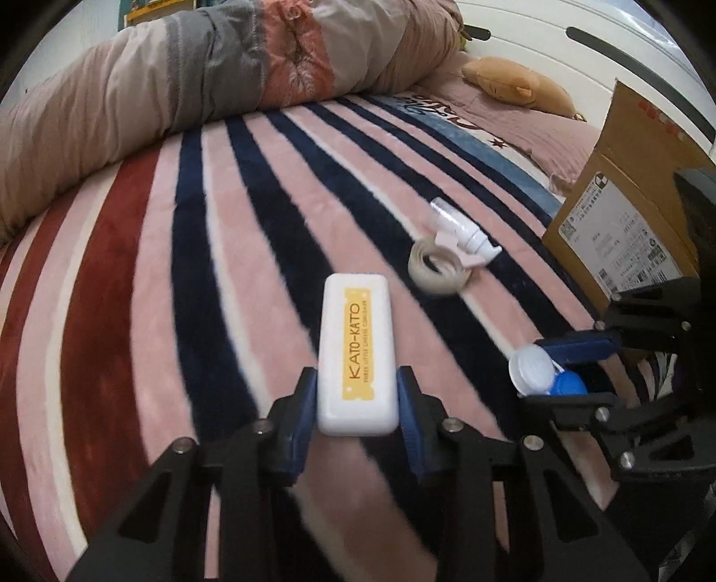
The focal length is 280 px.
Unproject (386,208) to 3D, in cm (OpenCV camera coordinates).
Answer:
(2.4, -7.6, 21.2)

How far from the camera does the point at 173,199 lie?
0.205m

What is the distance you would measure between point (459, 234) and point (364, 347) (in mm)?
114

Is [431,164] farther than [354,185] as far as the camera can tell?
Yes

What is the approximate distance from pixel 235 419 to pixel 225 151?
300mm

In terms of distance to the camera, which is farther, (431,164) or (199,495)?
(431,164)

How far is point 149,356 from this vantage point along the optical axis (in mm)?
120

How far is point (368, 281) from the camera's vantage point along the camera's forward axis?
0.481 feet

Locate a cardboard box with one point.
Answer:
[627, 215]

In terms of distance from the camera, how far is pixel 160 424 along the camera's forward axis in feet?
0.331

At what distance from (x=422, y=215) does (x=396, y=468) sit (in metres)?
0.184

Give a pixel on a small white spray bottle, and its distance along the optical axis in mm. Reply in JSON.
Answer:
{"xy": [466, 233], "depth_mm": 180}

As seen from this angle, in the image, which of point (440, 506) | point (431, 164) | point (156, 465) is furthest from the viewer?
point (431, 164)

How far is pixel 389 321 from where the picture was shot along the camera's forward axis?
0.434ft

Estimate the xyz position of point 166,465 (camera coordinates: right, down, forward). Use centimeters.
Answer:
(-5.5, 4.7, 5.4)

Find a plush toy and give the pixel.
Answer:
(519,81)

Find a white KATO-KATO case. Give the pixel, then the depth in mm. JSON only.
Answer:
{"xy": [357, 349], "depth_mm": 121}

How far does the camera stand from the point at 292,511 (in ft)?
0.296

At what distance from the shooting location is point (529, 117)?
32.9 centimetres

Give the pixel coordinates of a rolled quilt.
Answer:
(179, 90)

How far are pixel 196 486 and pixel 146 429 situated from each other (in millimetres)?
76

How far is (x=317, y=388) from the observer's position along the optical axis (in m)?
0.112
